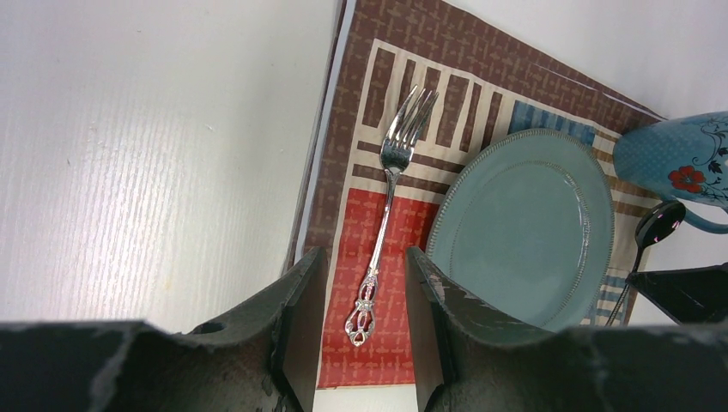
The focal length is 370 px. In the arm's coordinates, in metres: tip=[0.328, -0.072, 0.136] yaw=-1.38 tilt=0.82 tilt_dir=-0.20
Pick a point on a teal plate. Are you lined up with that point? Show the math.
Teal plate: pixel (519, 242)
Going straight down, the gripper lands at: (298, 210)
Offset right in the image ≈ 0.203 m
Offset up in the image ≈ -0.041 m
Image right, in the arm's axes = (cos(yaw), sin(yaw)) = (cos(-1.38), sin(-1.38)) = (0.190, -0.982)
Image up, in the arm's axes = (-sin(yaw), cos(yaw)) = (0.982, 0.190)
Move = offset right × image right + offset up × image up = 0.203 × (0.190, -0.982) + (-0.041) × (0.982, 0.190) = (-0.002, -0.207) m
Target = tip + move = (0.328, -0.072) + (-0.002, -0.207) = (0.326, -0.279) m
Length of the move = √((-0.002)² + (-0.207)²) = 0.207 m
Lined up (within 0.02 m)? 0.207 ≥ 0.02, so no
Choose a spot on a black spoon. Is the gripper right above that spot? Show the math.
Black spoon: pixel (658, 223)
Going straight down, the gripper lands at: (298, 210)
Offset right in the image ≈ 0.362 m
Offset up in the image ≈ -0.031 m
Image right, in the arm's axes = (cos(yaw), sin(yaw)) = (cos(-1.38), sin(-1.38)) = (0.190, -0.982)
Image up, in the arm's axes = (-sin(yaw), cos(yaw)) = (0.982, 0.190)
Move = offset right × image right + offset up × image up = 0.362 × (0.190, -0.982) + (-0.031) × (0.982, 0.190) = (0.038, -0.361) m
Target = tip + move = (0.328, -0.072) + (0.038, -0.361) = (0.366, -0.433) m
Length of the move = √(0.038² + (-0.361)²) = 0.363 m
Lined up (within 0.02 m)? 0.363 ≥ 0.02, so no
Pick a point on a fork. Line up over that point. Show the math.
Fork: pixel (405, 129)
Going straight down, the gripper lands at: (298, 210)
Offset right in the image ≈ 0.083 m
Offset up in the image ≈ 0.058 m
Image right, in the arm's axes = (cos(yaw), sin(yaw)) = (cos(-1.38), sin(-1.38)) = (0.190, -0.982)
Image up, in the arm's axes = (-sin(yaw), cos(yaw)) = (0.982, 0.190)
Move = offset right × image right + offset up × image up = 0.083 × (0.190, -0.982) + 0.058 × (0.982, 0.190) = (0.073, -0.070) m
Target = tip + move = (0.328, -0.072) + (0.073, -0.070) = (0.401, -0.142) m
Length of the move = √(0.073² + (-0.070)²) = 0.101 m
Lined up before the move (within 0.02 m)? 0.101 ≥ 0.02, so no
